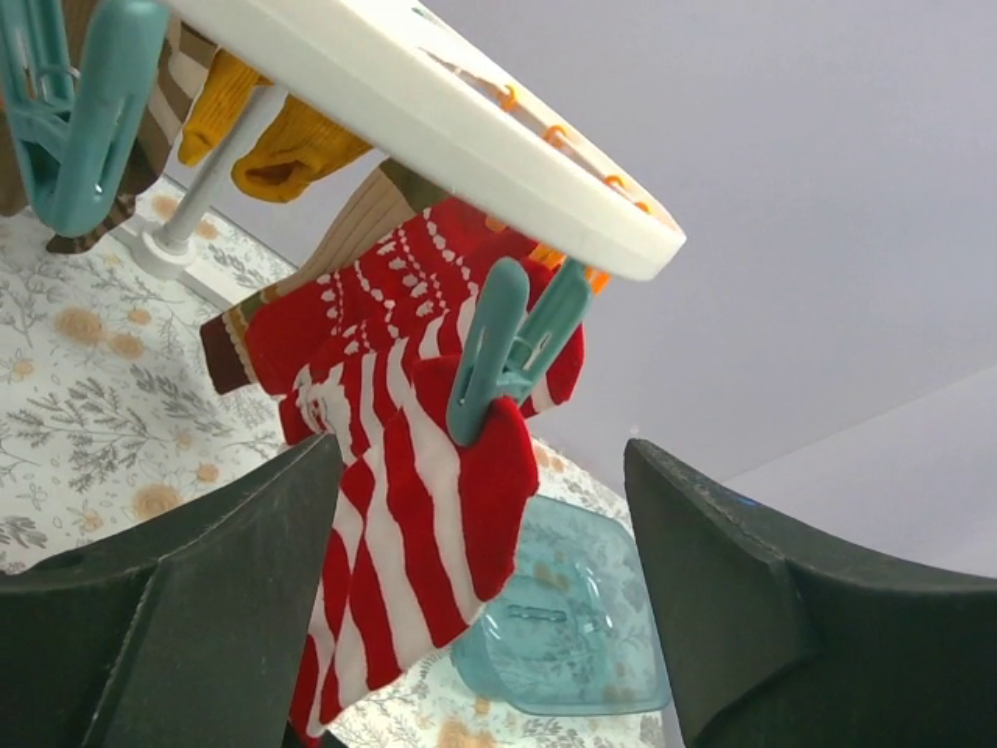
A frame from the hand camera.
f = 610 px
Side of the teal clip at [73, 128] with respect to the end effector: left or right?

Left.

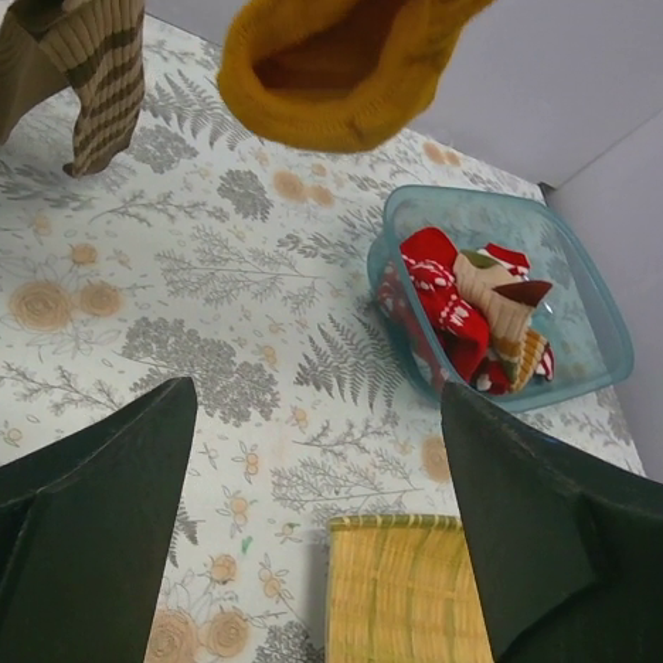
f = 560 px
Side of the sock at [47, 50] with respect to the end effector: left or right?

Left.

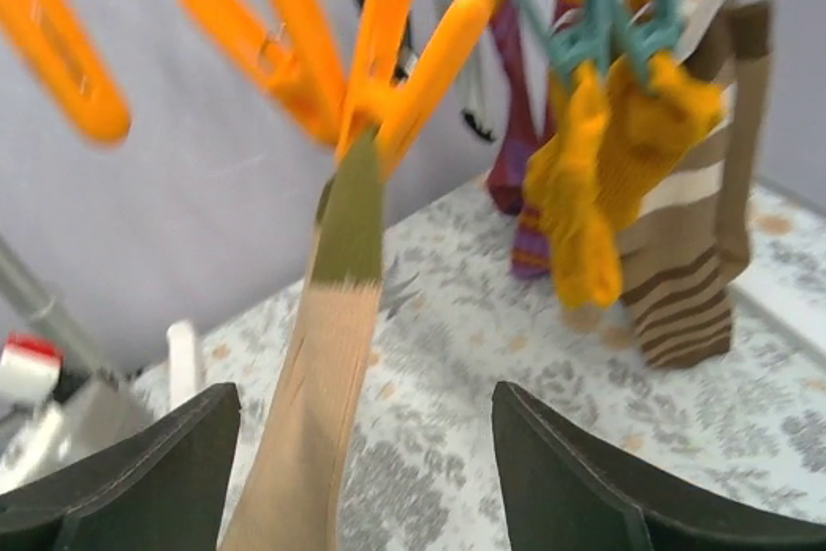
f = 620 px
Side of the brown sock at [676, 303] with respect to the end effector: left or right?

Right.

